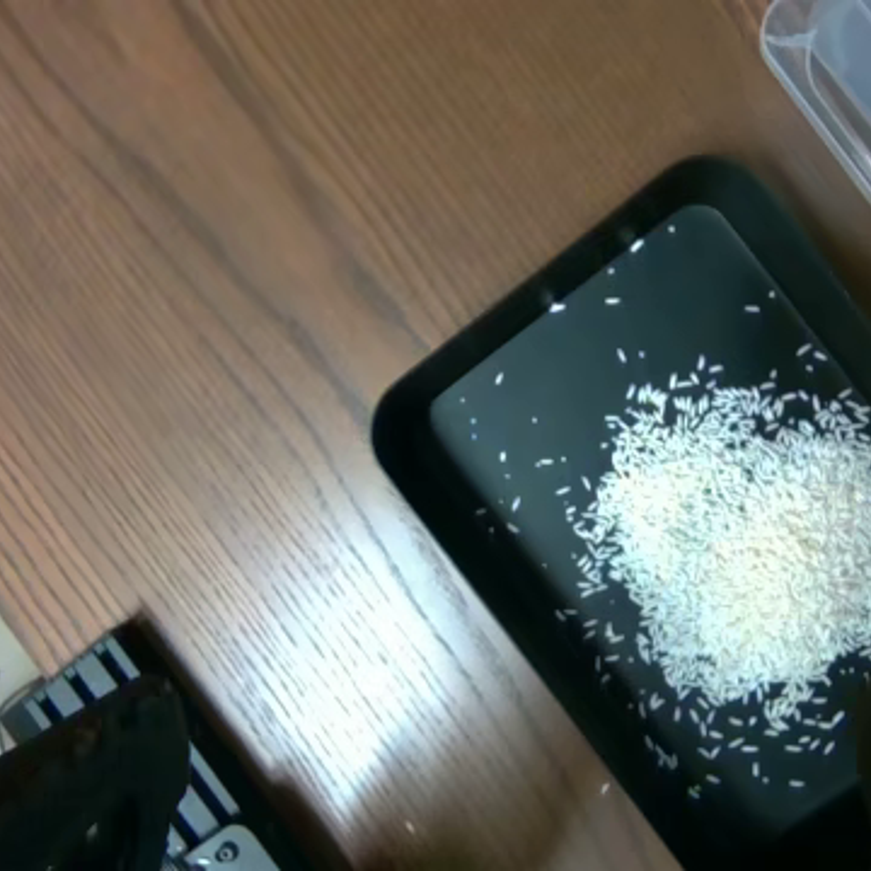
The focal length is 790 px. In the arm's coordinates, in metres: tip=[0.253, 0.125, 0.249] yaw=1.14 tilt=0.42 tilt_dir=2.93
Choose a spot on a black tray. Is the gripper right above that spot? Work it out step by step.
Black tray: pixel (693, 279)
Where the gripper would land: (566, 488)
Offset right in the picture ≈ 0.054 m
Offset up in the picture ≈ 0.093 m
Picture right, in the arm's axes = (cos(yaw), sin(yaw)) = (cos(1.14), sin(1.14)) = (0.418, 0.909)
Picture up, in the arm's axes = (-sin(yaw), cos(yaw)) = (-0.909, 0.418)
Move = offset right · picture right + offset up · picture up = 0.054 · (0.418, 0.909) + 0.093 · (-0.909, 0.418) = (-0.062, 0.088) m
New position = tip + move = (0.253, 0.125) + (-0.062, 0.088) = (0.191, 0.213) m
Distance to move = √((-0.062)² + 0.088²) = 0.108 m
Lined up (within 0.02 m)? 0.108 ≥ 0.02, so no
